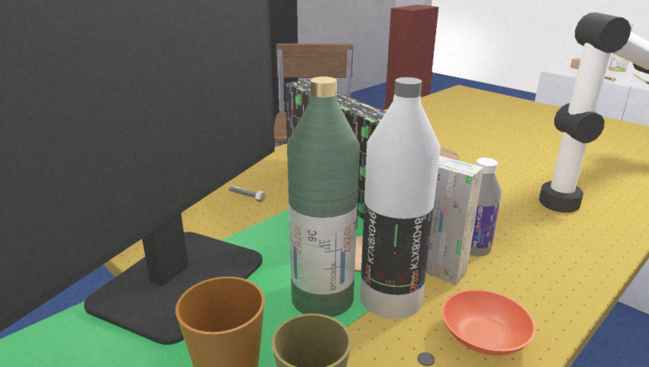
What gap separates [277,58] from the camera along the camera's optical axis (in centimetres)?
275.3

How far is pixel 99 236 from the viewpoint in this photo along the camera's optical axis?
0.575m

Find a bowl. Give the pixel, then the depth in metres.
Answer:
(488,322), 0.659 metres

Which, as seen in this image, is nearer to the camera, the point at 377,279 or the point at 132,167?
the point at 132,167

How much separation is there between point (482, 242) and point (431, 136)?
286 millimetres

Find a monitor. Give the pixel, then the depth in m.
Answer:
[125,147], 0.584 m

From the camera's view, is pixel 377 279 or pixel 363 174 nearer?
pixel 377 279

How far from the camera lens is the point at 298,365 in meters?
0.556

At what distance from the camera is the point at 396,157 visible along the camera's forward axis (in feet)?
1.860

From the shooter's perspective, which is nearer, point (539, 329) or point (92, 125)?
point (92, 125)

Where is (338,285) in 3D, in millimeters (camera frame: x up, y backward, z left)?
(-133, -650, -18)

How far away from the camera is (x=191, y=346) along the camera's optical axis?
0.505m

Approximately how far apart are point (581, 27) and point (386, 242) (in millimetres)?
526

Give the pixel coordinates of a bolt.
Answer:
(257, 195)

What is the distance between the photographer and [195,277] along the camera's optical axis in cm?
72.9

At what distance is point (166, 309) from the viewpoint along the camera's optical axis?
66.7 cm

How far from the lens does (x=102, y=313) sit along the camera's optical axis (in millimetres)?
660

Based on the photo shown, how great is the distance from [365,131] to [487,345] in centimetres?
38.1

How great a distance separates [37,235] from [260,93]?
41.9 centimetres

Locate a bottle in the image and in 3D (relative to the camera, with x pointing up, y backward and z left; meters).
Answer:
(323, 204), at (-0.025, -0.591, 0.001)

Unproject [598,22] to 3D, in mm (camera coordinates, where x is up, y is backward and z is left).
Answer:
(257, -797, -438)
